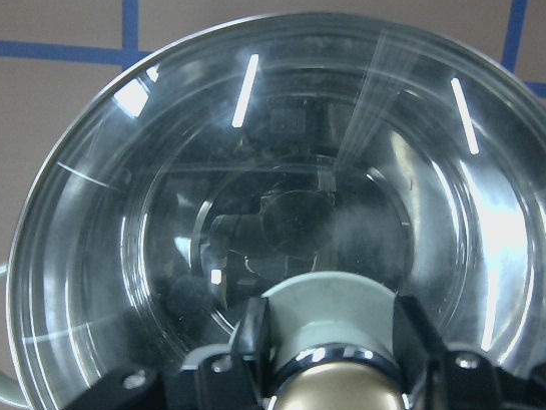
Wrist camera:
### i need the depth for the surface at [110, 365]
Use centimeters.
about 21.9 centimeters

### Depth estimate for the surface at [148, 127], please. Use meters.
about 0.198 meters

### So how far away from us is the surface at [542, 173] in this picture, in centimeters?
about 18.5 centimeters

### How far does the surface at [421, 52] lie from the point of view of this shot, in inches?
about 7.1 inches

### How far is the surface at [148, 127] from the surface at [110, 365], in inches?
about 4.3 inches

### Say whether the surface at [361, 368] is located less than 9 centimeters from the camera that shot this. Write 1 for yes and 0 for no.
0

